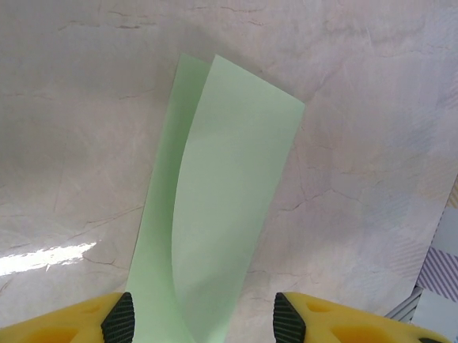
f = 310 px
How far apart are the jaw tips and the paper at <207, 205>?
[a] 9.2 centimeters [b] 6.6 centimeters
a
